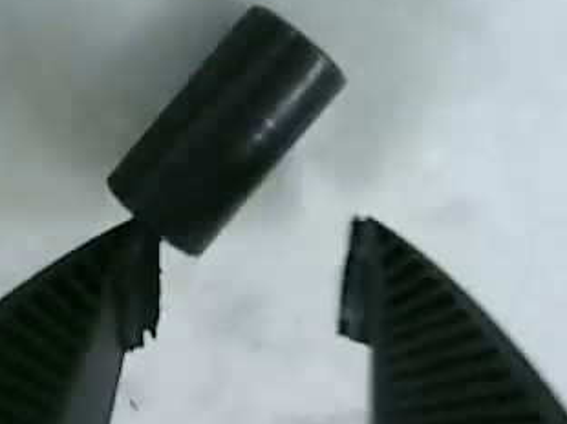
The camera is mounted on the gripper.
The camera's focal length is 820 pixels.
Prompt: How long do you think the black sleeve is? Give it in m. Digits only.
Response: 0.034

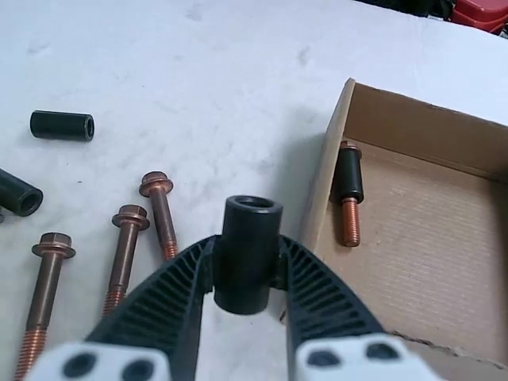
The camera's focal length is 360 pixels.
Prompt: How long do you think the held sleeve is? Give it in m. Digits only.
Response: 0.042

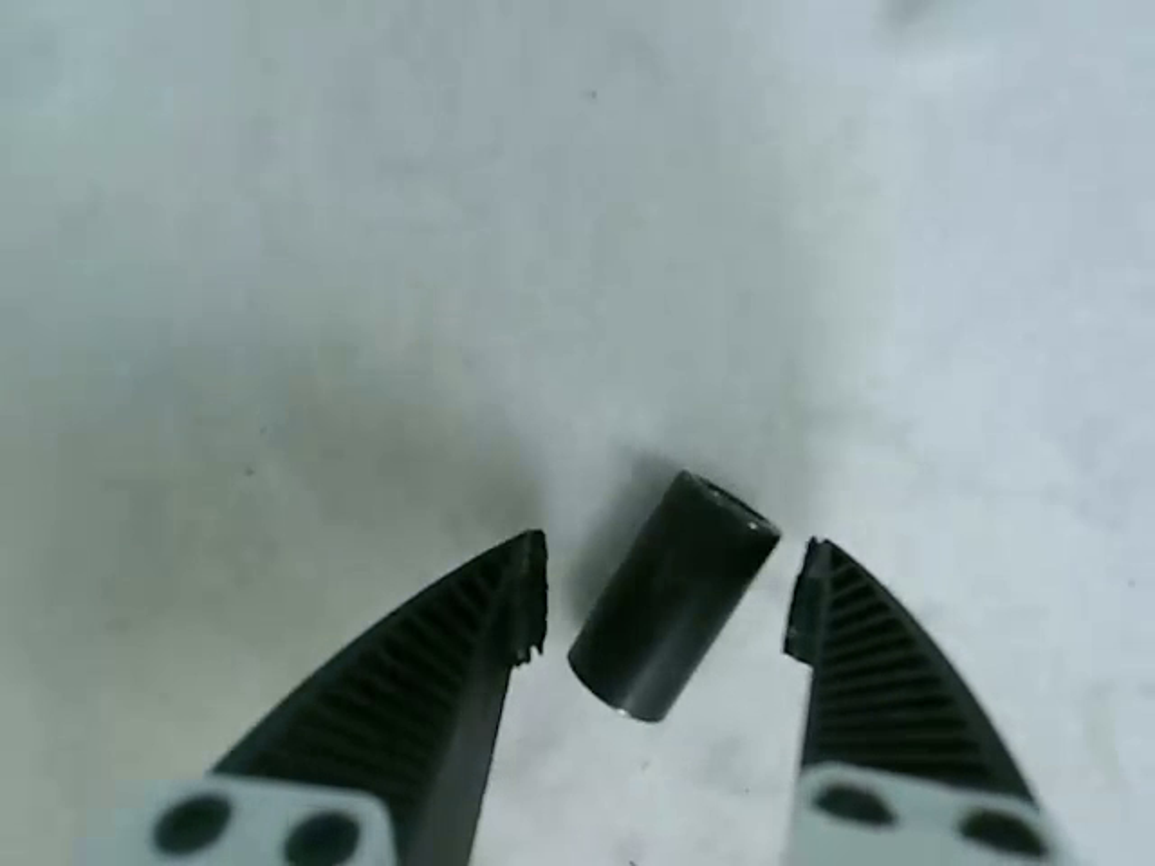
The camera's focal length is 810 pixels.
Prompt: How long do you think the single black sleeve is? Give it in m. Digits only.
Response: 0.036

